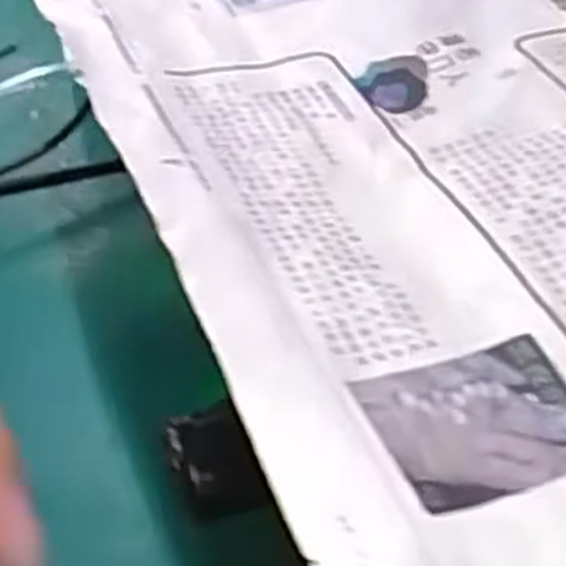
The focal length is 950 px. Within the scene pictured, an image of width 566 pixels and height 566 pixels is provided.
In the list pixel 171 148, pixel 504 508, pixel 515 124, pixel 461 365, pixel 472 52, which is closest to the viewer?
pixel 504 508

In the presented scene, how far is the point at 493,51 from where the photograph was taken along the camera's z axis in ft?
0.857

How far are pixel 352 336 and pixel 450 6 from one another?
0.133 m

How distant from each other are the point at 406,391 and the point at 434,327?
1.9 cm

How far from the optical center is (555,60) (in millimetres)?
256

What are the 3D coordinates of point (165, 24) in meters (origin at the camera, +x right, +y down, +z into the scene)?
(-0.033, -0.072, 0.260)

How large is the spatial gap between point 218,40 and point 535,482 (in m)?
0.150

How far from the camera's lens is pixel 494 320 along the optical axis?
19.2cm

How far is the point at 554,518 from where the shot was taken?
6.38 inches

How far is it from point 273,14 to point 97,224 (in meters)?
0.111

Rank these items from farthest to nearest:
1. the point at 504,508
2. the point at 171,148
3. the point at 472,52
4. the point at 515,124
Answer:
the point at 472,52
the point at 515,124
the point at 171,148
the point at 504,508

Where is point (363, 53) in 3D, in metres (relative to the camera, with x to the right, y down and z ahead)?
(0.022, -0.063, 0.259)

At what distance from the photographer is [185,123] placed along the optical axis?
0.741 feet

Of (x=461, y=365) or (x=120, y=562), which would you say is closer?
(x=461, y=365)

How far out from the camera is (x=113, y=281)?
1.060ft

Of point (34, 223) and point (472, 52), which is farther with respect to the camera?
point (34, 223)

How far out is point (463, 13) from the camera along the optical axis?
10.79 inches

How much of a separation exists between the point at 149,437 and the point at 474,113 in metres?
0.127

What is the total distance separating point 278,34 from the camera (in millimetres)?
264

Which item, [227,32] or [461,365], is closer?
[461,365]

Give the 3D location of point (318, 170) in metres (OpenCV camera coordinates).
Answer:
(0.008, -0.026, 0.222)

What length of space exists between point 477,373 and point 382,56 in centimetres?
10.9

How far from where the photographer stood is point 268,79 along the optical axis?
24.8cm
